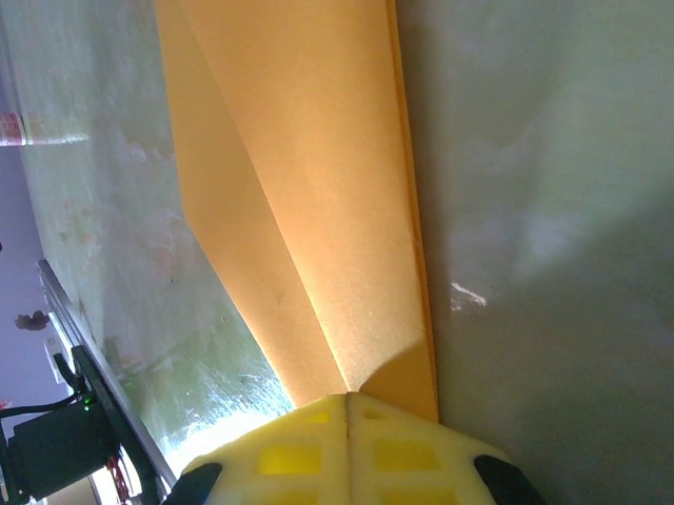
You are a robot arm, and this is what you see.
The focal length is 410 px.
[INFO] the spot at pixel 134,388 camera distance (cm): 27.6
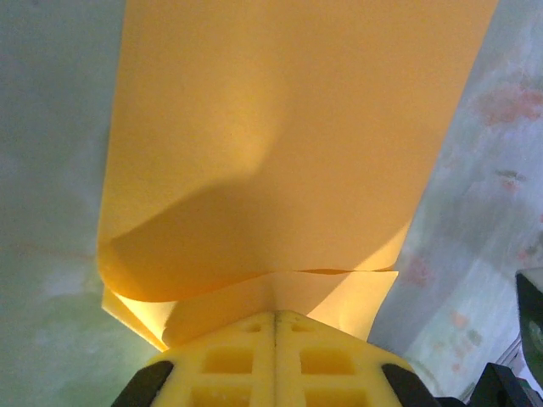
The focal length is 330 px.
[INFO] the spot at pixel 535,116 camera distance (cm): 22.2
